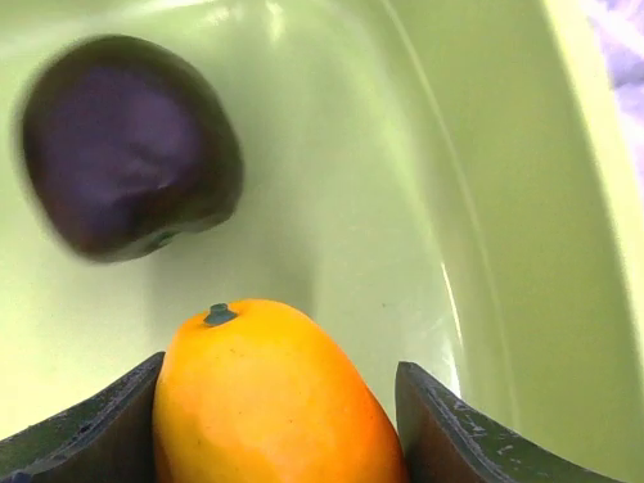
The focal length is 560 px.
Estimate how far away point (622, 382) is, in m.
0.143
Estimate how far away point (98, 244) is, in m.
0.149
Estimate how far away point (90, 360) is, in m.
0.206
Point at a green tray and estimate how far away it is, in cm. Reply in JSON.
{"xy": [438, 220], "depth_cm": 20.2}
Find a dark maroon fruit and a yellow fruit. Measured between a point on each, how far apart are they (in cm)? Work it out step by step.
Dark maroon fruit: pixel (129, 136), depth ≈ 14.4 cm
Yellow fruit: pixel (277, 443), depth ≈ 10.1 cm
Gap across the image ≈ 8.1 cm
Depth gap = 14.4 - 10.1 = 4.3 cm
Total distance = √(gap across the image² + depth gap²) = √(8.1² + 4.3²) = 9.2 cm
